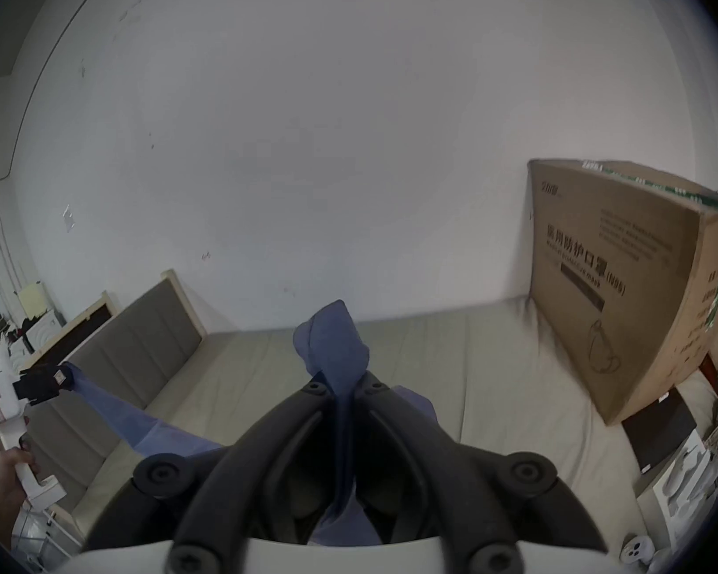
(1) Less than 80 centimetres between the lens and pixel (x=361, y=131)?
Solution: yes
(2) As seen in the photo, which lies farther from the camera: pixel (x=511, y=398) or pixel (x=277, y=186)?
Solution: Pixel (x=277, y=186) lies farther out.
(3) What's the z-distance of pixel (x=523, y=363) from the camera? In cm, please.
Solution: It's 58.9 centimetres away.
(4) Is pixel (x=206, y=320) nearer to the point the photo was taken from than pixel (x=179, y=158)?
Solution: no
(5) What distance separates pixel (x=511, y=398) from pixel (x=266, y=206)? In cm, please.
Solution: Roughly 92.9 centimetres in a straight line.
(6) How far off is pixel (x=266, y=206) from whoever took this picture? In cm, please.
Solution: 78.8 centimetres or so.
